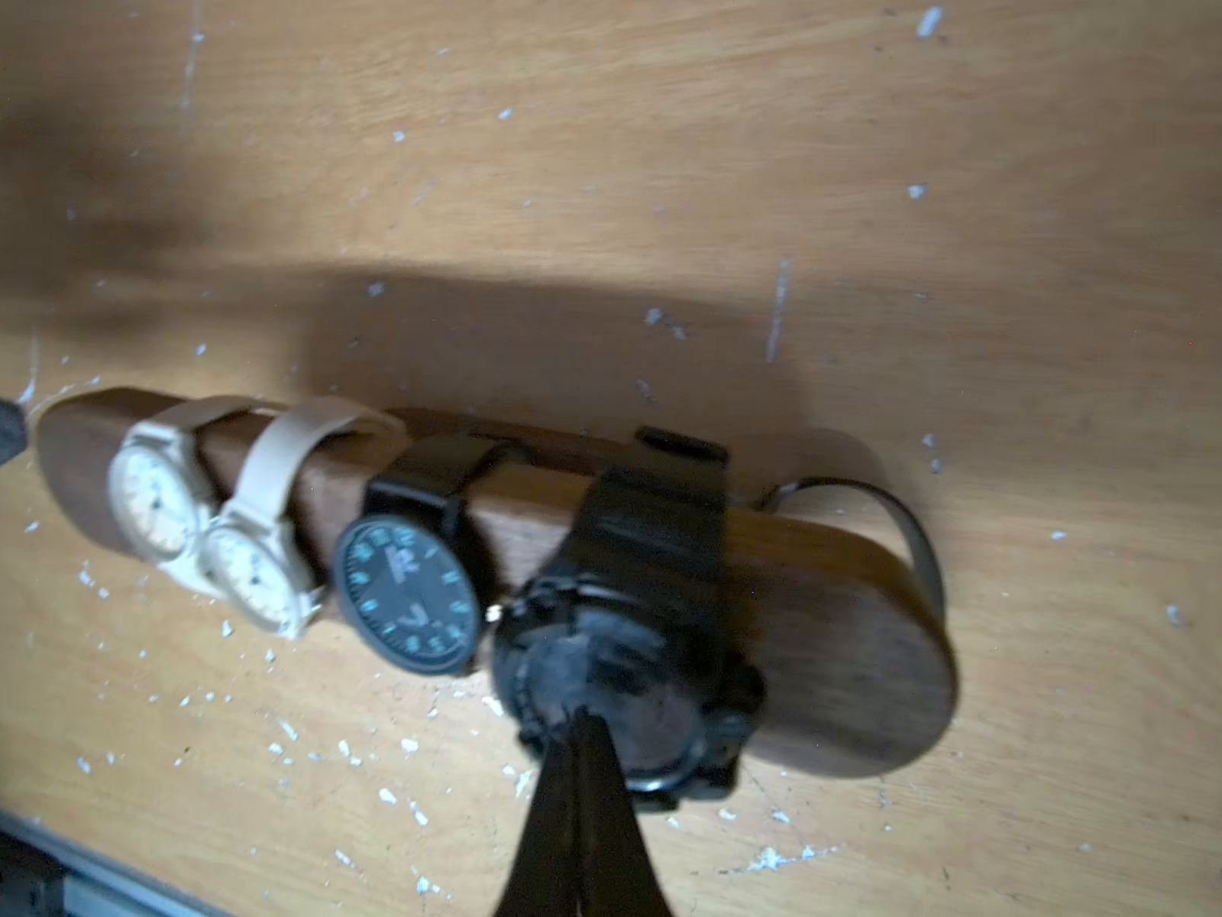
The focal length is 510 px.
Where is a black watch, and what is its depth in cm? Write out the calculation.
Position in the image: (410, 565)
Opposite edges: (340, 535), (492, 562)
Apparent size = sqrt((492 - 340)**2 + (562 - 535)**2) = 154 px
Physical size ~ 3.6 cm
Distance = focal length * physical size / apparent size = 510 * 3.6 / 154 = 11.9 cm
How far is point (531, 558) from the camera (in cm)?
10.8
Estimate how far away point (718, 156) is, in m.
0.172
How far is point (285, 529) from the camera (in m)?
0.126
